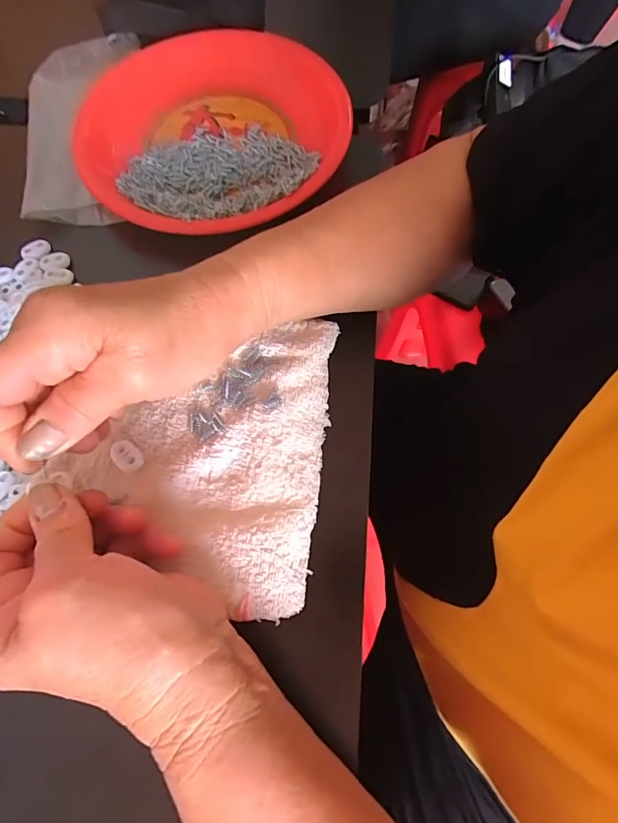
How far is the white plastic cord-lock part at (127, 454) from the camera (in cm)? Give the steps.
Edges: (109, 456), (143, 456)
Actual span: about 2.0 cm
Apparent span = 143 - 109 = 34 px
Focal length: about 440 px
Distance from the camera = focal length * actual span / apparent span = 440 * 2.0 / 34 = 25.9 cm
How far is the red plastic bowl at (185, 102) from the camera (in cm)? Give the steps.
Edges: (72, 133), (351, 131)
Actual span: about 24.1 cm
Apparent span = sqrt((351 - 72)^2 + (133 - 131)^2) = 279 px
Distance from the camera = focal length * actual span / apparent span = 440 * 24.1 / 279 = 38.0 cm
